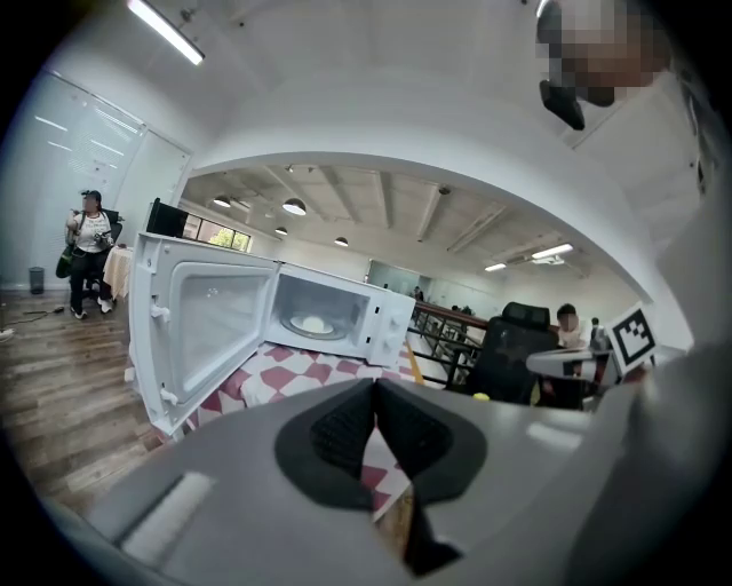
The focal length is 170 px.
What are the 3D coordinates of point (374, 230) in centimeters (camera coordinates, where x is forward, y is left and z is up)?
(525.5, -19.2, 196.4)

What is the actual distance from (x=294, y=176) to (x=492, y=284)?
6.426 meters

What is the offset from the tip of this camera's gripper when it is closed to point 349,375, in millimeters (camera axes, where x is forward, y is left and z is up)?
(351, 62, -183)

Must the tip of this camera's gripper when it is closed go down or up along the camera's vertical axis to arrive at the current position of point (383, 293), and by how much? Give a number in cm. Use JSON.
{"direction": "up", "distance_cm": 5.1}

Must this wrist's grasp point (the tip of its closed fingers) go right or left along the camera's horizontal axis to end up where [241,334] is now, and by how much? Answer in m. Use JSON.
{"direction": "left", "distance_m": 0.300}

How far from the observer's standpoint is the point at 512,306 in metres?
1.060

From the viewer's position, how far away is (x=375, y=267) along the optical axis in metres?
5.265

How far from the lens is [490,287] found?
15.356 feet

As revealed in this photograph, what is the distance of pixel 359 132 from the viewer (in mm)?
1359

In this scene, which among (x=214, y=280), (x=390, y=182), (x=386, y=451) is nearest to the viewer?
(x=214, y=280)

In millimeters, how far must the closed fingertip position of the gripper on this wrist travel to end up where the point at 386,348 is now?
460

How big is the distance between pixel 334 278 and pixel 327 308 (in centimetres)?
30.0

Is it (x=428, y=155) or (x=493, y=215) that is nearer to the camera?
(x=428, y=155)

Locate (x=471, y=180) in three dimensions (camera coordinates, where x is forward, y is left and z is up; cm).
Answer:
(126.4, -93.5, 102.2)

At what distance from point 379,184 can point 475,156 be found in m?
3.020

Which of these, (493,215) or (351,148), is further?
(493,215)

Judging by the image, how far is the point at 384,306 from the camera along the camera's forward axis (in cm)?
54.4

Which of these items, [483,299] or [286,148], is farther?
[483,299]

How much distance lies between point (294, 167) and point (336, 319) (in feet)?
13.846

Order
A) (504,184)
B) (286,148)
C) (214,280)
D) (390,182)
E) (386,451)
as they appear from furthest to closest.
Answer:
1. (390,182)
2. (286,148)
3. (504,184)
4. (386,451)
5. (214,280)

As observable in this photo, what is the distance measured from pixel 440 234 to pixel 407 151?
13.789 ft

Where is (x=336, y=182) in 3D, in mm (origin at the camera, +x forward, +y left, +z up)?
(4024, 826, 2884)

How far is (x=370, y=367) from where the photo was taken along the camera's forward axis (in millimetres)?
541

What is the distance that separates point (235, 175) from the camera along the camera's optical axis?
3.349 meters

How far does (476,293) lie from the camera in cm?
475.5

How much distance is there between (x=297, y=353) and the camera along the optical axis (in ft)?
1.630

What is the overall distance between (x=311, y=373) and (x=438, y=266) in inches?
205.85
